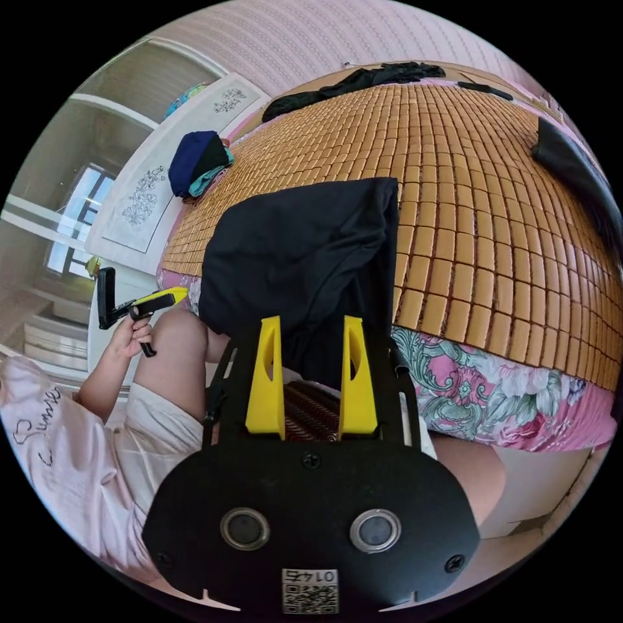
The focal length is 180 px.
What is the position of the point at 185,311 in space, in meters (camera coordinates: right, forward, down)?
(-0.377, 0.485, -0.021)

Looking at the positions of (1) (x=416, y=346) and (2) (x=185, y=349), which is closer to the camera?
(1) (x=416, y=346)

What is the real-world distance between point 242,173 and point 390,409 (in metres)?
0.768

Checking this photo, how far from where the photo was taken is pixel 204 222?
0.560 metres

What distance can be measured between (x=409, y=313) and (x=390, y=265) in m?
0.059

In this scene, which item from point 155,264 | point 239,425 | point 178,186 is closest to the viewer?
point 239,425

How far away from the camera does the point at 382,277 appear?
195mm

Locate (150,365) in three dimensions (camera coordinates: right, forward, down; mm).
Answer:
(-373, 328, 111)

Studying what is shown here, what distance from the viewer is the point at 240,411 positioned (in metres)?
0.063

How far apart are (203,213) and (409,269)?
802 millimetres

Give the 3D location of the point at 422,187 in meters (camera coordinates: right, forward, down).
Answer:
(0.160, 0.186, -0.183)

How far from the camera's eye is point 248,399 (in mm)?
67

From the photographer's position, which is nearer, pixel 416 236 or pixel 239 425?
pixel 239 425

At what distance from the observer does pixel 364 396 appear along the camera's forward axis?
6.8cm

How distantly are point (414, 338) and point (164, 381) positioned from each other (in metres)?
0.483

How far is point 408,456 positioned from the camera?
0.042 metres

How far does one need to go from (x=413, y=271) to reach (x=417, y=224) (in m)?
0.067

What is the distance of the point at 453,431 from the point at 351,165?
1.449ft

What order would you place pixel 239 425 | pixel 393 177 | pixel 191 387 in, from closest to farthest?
pixel 239 425 → pixel 393 177 → pixel 191 387

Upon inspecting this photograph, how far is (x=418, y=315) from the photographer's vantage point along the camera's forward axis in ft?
0.563

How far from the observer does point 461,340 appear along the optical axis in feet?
0.469

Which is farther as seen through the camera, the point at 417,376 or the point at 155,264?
the point at 155,264

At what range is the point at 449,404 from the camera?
14.4 cm
